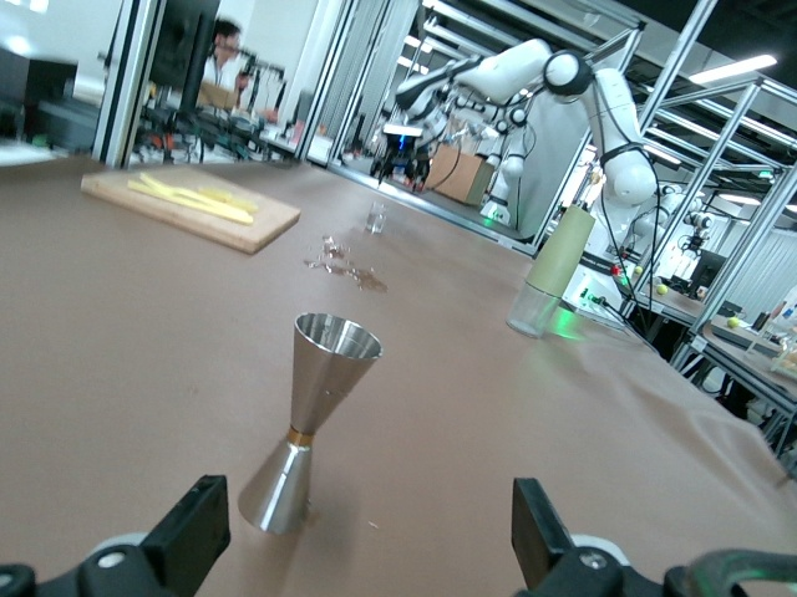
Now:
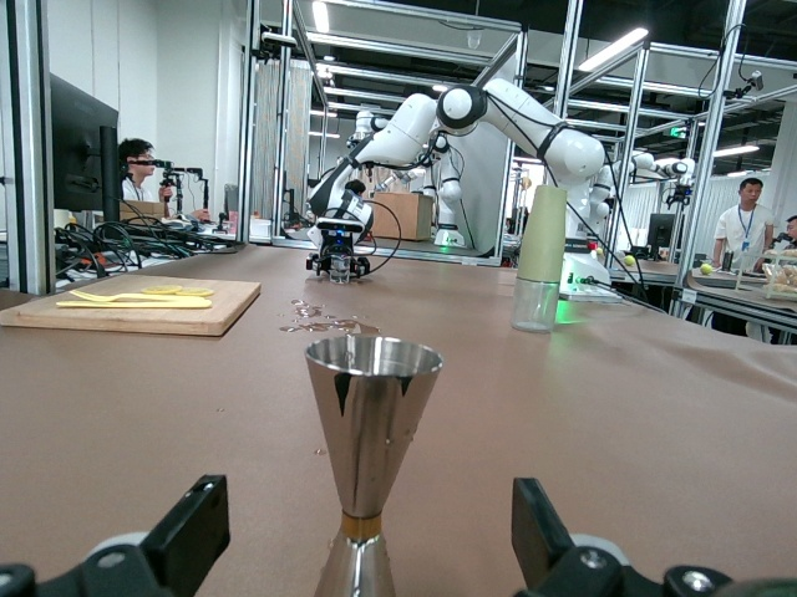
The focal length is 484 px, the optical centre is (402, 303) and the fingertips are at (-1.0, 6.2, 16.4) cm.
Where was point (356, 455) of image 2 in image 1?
[309, 391]
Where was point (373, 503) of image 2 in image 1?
[310, 426]
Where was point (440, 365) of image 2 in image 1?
[380, 354]
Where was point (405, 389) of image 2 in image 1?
[347, 365]
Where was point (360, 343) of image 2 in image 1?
[334, 322]
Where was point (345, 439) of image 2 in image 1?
[305, 379]
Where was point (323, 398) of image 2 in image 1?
[299, 350]
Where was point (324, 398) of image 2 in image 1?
[300, 350]
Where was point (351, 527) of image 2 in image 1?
[292, 436]
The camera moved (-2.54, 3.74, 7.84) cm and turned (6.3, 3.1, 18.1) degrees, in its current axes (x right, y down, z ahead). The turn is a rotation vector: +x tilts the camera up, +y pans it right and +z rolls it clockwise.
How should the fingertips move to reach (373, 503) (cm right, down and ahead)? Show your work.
Same point in image 1: (310, 426)
Lens distortion: small
Without the rotation = (310, 426) rotated by (-6.3, -3.1, -18.1) degrees = (333, 513)
Disparity in x = 333 − 373 = -40 px
Pixels from centre = 333 − 402 = -69 px
Depth = (focal length × move right − pixels from centre × move ahead) ÷ disparity = (484 × (-2.54) − (-69) × 7.84) ÷ (-40) = (-1229.36 − (-540.96)) ÷ (-40) = -688.4 ÷ (-40) = 17.2 cm
Right of the camera = (x − centre x) × depth ÷ focal length = (373 − 402) × 17.2 ÷ 484 = -1.0 cm
Down from the camera = (y − centre y) × depth ÷ focal length = (503 − 303) × 17.2 ÷ 484 = 7.1 cm
Offset = (right, down, depth) − fingertips = (-1.0, 7.1, 17.2) − (-1.0, 6.2, 16.4) = (0.0, 0.9, 0.8) cm
Between the fingers? maybe
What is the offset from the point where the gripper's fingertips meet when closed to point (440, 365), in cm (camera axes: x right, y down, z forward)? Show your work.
Same point in image 1: (380, 354)
Lens distortion: small
Without the rotation = (380, 354) rotated by (-6.3, -3.1, -18.1) degrees = (379, 417)
Disparity in x = 379 − 440 = -61 px
Pixels from centre = 379 − 402 = -23 px
Depth = (focal length × move right − pixels from centre × move ahead) ÷ disparity = (484 × (-2.54) − (-23) × 7.84) ÷ (-61) = (-1229.36 − (-180.32)) ÷ (-61) = -1049.04 ÷ (-61) = 17.2 cm
Right of the camera = (x − centre x) × depth ÷ focal length = (440 − 402) × 17.2 ÷ 484 = 1.4 cm
Down from the camera = (y − centre y) × depth ÷ focal length = (365 − 303) × 17.2 ÷ 484 = 2.2 cm
Offset = (right, down, depth) − fingertips = (1.4, 2.2, 17.2) − (-1.0, 6.2, 16.4) = (2.4, -4.0, 0.8) cm
Between the fingers? no
